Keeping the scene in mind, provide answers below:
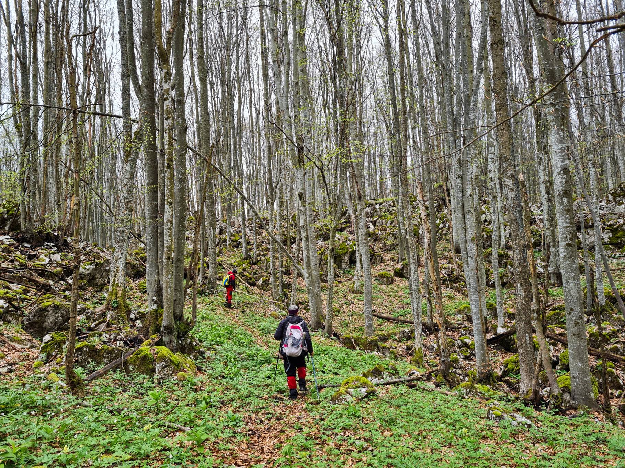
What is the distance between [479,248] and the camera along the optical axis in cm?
859

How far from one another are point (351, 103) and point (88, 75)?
5.97 meters

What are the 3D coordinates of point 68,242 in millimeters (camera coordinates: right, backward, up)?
(-9353, -12617, -316)

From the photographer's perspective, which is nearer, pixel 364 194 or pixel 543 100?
pixel 543 100

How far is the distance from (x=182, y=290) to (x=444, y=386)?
229 inches

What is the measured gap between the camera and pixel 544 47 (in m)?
5.51

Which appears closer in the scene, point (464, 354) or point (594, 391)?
point (594, 391)

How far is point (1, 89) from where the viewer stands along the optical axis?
16328 mm

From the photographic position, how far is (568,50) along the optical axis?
586 cm

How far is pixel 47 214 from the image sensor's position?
1346 centimetres

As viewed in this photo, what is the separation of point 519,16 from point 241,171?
16826 mm

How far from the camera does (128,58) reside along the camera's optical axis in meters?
8.39

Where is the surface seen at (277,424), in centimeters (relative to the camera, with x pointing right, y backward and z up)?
(-49, -458, -267)

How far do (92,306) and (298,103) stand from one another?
26.8 feet

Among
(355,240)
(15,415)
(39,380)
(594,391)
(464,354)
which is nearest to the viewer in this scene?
(15,415)

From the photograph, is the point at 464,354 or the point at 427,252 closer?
the point at 427,252

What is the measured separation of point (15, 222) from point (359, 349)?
13.8 meters

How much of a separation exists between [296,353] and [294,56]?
9343 millimetres

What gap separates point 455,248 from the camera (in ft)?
58.5

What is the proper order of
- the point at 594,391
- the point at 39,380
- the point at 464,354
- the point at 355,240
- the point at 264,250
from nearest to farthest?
the point at 39,380
the point at 594,391
the point at 464,354
the point at 355,240
the point at 264,250

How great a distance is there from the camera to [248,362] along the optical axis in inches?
285

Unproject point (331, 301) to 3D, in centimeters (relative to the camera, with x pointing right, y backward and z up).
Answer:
(59, -1041, -213)

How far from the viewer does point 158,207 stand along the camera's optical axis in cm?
797
